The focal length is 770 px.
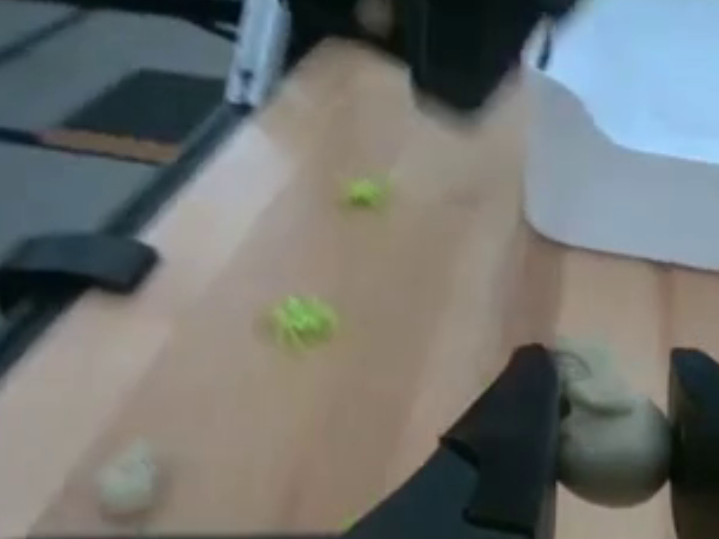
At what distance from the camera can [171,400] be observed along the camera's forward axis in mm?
281

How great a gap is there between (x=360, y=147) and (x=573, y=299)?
0.158 m

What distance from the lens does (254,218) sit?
366mm

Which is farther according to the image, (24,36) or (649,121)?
(24,36)

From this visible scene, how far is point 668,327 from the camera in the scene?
0.290 metres

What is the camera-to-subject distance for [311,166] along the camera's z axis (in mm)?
401

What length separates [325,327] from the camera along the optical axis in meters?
0.304

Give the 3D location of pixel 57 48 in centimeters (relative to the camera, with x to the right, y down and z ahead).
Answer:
(-93.5, -70.9, 266.8)

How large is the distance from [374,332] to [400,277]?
0.034 m

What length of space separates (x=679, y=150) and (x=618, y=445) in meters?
0.340

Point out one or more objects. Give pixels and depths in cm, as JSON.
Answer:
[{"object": "tan trinket", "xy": [606, 443], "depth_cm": 9.1}]

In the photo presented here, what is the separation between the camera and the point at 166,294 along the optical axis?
326 mm

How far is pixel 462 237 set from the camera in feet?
1.134

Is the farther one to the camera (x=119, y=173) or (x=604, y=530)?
(x=119, y=173)

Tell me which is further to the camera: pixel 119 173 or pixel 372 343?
pixel 119 173

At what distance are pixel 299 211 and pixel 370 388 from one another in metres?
0.119

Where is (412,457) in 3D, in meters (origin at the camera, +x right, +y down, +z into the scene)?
(0.018, 0.061, 0.252)

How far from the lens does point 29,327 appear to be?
1.036ft
